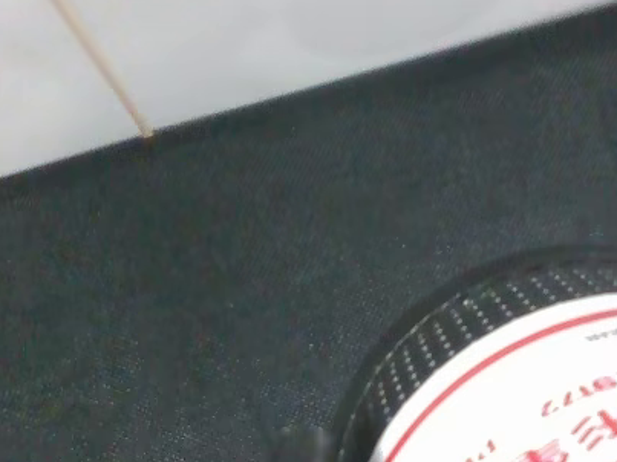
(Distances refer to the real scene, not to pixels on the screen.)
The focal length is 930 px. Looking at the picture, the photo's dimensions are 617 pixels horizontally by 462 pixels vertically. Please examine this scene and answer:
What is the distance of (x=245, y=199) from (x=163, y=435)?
0.332 ft

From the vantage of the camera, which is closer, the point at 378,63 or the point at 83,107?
the point at 83,107

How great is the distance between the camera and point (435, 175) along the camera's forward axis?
0.39 meters

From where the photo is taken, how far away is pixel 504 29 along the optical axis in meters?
0.40

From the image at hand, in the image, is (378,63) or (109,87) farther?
(378,63)

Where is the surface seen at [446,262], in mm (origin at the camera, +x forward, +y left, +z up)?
(383, -57, -13)

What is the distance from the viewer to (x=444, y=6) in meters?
0.38

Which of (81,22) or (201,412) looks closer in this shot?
(81,22)

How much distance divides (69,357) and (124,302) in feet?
0.10

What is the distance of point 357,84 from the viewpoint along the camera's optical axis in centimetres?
39.6

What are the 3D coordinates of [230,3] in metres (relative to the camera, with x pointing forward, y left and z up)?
(0.333, 0.027, 0.080)

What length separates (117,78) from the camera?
0.35 meters

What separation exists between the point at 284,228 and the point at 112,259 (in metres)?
0.07

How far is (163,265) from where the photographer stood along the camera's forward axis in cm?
38.2

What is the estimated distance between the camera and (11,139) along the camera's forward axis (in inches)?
14.53

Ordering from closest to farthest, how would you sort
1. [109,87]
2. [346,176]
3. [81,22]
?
[81,22] → [109,87] → [346,176]

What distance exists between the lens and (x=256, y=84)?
384 mm

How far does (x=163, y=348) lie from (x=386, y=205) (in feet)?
0.36

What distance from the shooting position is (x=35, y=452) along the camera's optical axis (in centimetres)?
37.0

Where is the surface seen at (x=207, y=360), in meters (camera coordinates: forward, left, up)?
(0.376, 0.041, -0.052)

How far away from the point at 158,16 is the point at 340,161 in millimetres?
101

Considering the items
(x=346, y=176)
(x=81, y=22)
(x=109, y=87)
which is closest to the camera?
(x=81, y=22)

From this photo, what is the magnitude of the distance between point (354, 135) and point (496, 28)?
7.7cm
